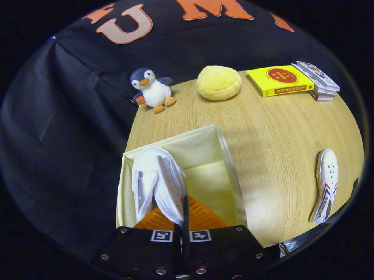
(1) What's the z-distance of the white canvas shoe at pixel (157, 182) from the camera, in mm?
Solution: roughly 121mm
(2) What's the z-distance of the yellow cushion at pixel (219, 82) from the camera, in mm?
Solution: roughly 356mm
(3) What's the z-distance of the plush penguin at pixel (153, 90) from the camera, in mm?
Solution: roughly 450mm
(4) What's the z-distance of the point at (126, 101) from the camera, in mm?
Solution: roughly 824mm
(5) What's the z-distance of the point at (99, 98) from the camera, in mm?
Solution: roughly 657mm
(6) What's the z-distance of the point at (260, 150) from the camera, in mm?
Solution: roughly 303mm
